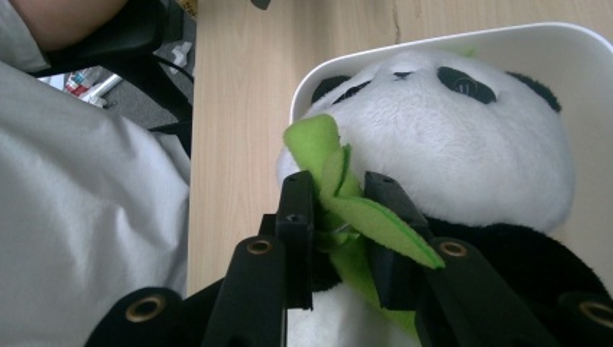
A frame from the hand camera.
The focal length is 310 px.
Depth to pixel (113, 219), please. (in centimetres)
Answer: Approximately 43.1 centimetres.
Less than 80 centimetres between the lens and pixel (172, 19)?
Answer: No.
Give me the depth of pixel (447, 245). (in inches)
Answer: 2.8 inches or so.
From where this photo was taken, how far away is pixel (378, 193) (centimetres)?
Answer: It's 9.1 centimetres away.
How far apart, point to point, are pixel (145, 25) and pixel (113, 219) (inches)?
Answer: Around 10.5 inches, point to point.
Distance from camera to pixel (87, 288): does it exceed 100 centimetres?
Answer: No.
